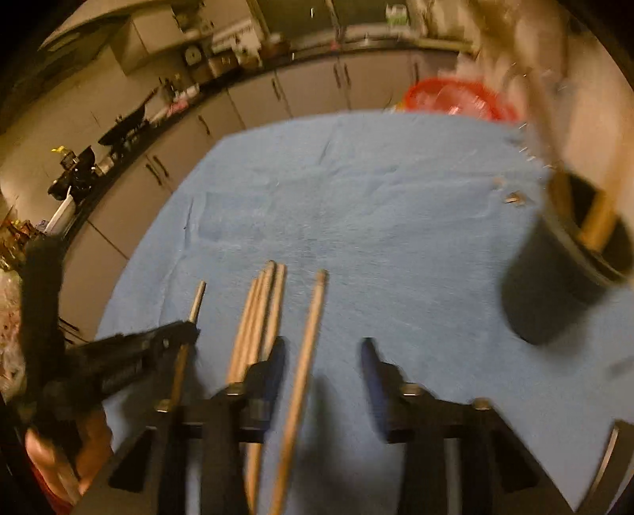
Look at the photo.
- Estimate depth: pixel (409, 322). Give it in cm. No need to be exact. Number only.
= 16
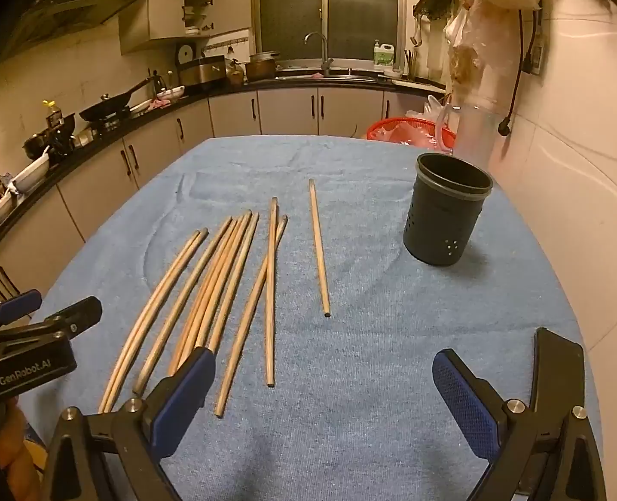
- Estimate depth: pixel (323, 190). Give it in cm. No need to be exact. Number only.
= 38
